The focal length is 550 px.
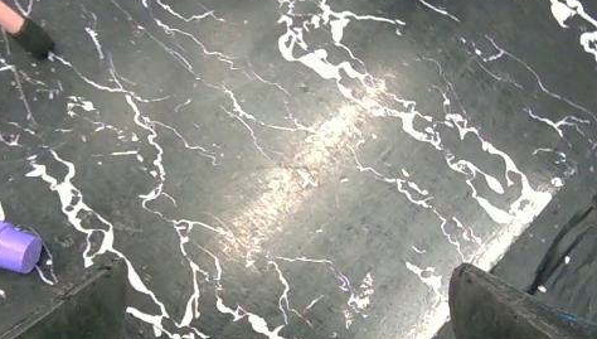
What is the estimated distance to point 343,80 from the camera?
0.39m

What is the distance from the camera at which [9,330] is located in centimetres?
9.1

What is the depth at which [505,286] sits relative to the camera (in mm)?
119

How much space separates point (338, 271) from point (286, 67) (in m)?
0.15

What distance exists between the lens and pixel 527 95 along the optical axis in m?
0.39

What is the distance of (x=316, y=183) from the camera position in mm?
371

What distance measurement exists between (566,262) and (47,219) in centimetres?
35.1

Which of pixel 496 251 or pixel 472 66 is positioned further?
pixel 472 66

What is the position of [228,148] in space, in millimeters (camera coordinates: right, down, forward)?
(-48, -14, 379)

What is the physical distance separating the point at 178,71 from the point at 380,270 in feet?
0.65

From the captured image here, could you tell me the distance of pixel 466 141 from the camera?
0.38m

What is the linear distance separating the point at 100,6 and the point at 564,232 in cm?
36.6

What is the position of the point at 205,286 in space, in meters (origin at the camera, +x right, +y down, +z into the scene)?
(-0.061, 0.078, 0.355)

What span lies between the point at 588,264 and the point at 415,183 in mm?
127

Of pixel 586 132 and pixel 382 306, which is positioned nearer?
pixel 382 306

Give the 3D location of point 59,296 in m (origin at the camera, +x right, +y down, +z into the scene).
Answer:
(-0.049, 0.026, 0.109)

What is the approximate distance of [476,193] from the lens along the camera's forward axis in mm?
368

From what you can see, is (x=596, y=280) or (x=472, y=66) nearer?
(x=596, y=280)

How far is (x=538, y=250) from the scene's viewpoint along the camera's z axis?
0.36m

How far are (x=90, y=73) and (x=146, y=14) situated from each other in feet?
0.20

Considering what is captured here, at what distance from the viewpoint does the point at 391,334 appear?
0.35 meters
